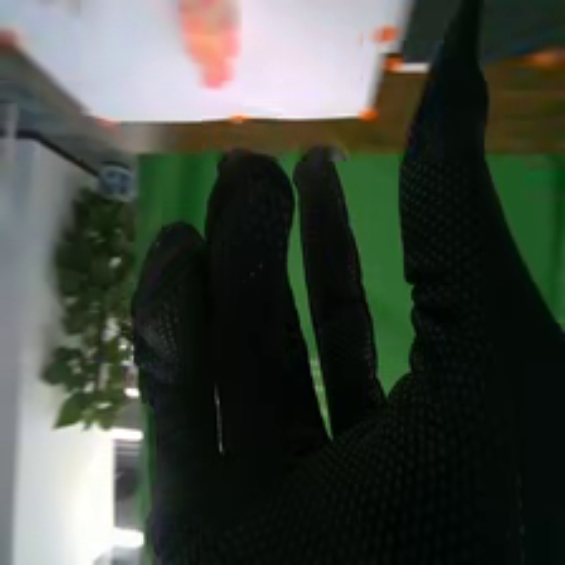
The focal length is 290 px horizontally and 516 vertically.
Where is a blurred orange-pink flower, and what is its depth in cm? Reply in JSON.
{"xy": [210, 41], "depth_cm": 19.9}
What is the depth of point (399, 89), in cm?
25.8
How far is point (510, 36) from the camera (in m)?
0.206
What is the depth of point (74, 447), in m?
2.693
